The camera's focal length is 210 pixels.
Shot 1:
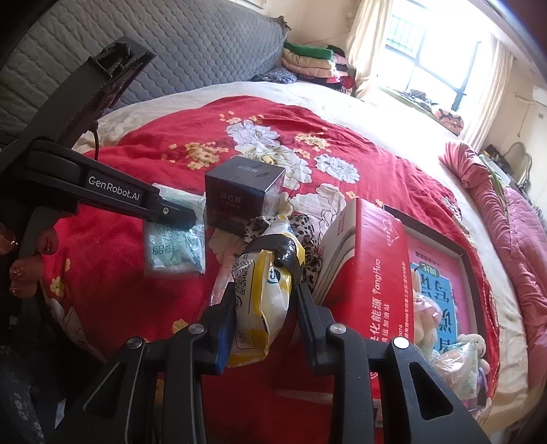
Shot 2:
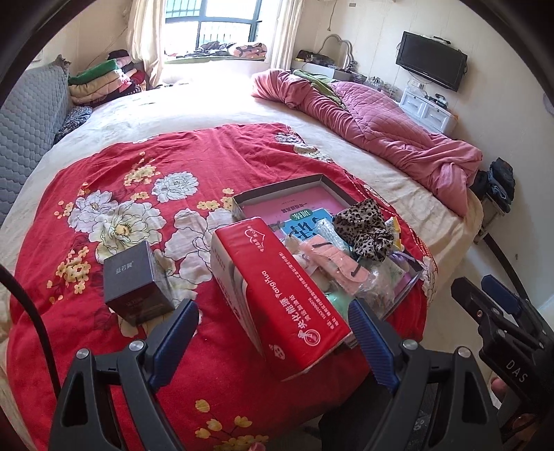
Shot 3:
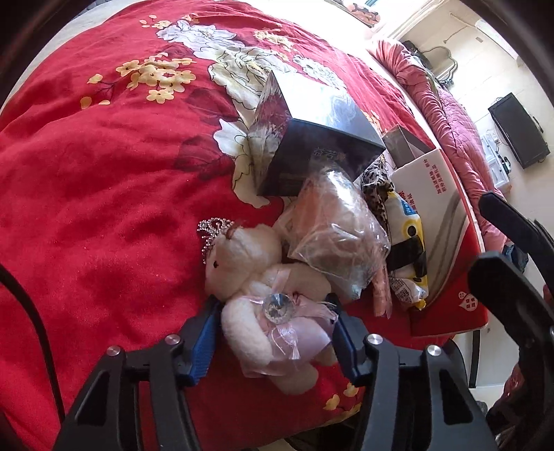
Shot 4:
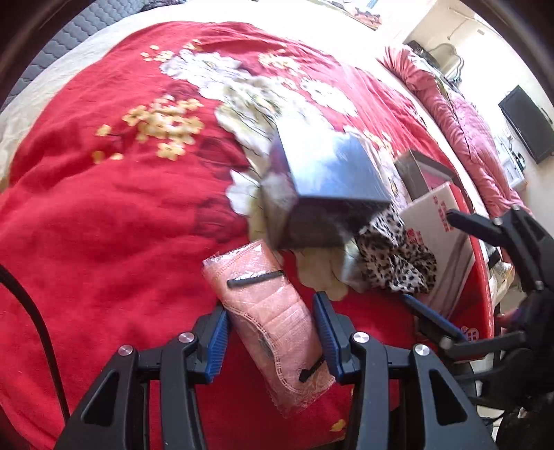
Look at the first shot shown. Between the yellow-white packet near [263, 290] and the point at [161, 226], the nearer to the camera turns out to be the yellow-white packet near [263, 290].
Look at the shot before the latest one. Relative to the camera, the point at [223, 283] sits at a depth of 102 mm.
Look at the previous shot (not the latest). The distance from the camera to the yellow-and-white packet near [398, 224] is 145 mm.
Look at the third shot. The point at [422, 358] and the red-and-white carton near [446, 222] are 145 mm apart.
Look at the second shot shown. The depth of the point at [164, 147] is 500 mm.
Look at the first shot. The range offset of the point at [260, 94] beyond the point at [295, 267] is 637 mm.
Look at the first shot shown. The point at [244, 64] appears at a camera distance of 986 mm.
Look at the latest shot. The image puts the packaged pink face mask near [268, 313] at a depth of 102 mm.
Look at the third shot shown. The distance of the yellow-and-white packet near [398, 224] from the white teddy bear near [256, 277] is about 117 mm.
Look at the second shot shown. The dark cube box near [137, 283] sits 203 mm from the camera.
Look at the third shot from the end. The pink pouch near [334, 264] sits 251 mm from the camera.
